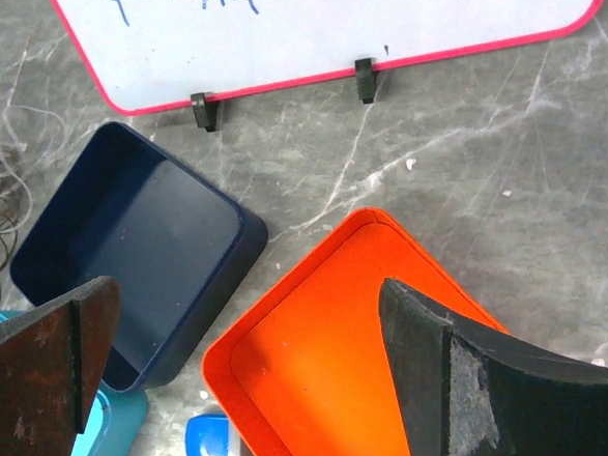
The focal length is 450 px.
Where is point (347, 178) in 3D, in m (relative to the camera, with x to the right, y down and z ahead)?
(0.037, -0.043, 0.395)

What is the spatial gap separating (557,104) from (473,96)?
61mm

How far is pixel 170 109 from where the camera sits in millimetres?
435

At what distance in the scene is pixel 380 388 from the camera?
35.2 centimetres

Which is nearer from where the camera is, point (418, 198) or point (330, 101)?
point (418, 198)

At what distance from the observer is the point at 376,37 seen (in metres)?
0.358

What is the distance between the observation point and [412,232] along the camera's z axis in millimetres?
372

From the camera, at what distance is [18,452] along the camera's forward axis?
0.275ft

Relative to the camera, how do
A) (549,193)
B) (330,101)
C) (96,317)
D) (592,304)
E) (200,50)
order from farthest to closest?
(330,101), (200,50), (549,193), (592,304), (96,317)

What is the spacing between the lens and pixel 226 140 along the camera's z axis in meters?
0.434

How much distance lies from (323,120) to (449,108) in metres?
0.106

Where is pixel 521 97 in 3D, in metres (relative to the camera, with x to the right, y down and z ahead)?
(0.172, -0.103, 0.372)

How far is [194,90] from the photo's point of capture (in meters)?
0.414

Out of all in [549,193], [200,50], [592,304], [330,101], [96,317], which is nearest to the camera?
[96,317]

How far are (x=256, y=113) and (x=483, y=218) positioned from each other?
0.222 m

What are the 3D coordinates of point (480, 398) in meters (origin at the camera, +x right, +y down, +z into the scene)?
(0.031, 0.030, 0.082)

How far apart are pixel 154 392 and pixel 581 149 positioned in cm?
40.6

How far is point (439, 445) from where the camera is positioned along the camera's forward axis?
100mm

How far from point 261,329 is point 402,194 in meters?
0.164

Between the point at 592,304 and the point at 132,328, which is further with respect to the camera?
the point at 132,328

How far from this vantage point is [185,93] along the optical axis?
418 millimetres

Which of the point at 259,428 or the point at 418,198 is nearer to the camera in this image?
the point at 259,428

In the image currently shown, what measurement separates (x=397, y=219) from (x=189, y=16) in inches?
9.53
